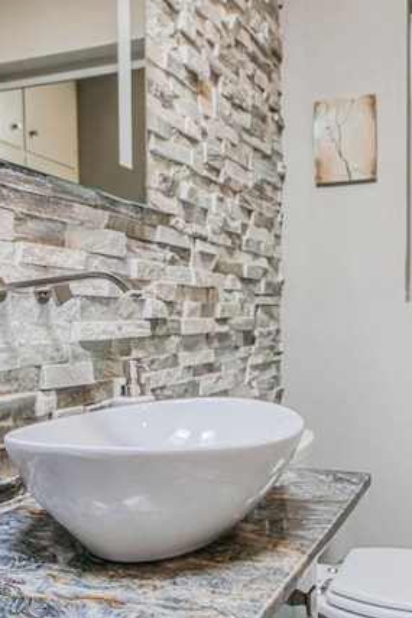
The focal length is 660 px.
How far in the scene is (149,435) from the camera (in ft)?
3.69

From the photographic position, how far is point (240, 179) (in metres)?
1.91

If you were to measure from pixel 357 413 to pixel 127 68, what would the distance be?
1.30 meters

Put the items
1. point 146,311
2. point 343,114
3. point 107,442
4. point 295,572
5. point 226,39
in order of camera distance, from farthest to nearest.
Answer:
point 343,114 > point 226,39 > point 146,311 > point 107,442 > point 295,572

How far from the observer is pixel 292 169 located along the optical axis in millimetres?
2236

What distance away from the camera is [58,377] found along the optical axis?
1.16 m

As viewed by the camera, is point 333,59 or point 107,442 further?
point 333,59

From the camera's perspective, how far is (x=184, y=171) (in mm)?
1607

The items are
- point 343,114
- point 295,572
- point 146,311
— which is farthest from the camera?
point 343,114

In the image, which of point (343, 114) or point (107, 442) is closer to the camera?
point (107, 442)

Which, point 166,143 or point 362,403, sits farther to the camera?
point 362,403

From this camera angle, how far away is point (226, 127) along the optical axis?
1818 millimetres

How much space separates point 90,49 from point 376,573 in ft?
4.50

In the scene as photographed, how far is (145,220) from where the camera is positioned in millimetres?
1438

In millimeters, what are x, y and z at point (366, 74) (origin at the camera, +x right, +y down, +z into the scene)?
(507, -735, 2121)

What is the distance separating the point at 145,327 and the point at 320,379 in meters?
0.93

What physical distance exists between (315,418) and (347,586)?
0.70m

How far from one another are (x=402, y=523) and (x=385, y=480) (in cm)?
15

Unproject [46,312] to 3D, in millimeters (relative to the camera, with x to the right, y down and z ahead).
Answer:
(-269, 9, 1130)

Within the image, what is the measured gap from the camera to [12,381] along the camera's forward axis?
1.05m

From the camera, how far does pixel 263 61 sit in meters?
2.08

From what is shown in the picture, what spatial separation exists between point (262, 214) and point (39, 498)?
1.47 meters

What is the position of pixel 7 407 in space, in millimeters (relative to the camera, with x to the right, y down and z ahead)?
(-308, 157, 1030)
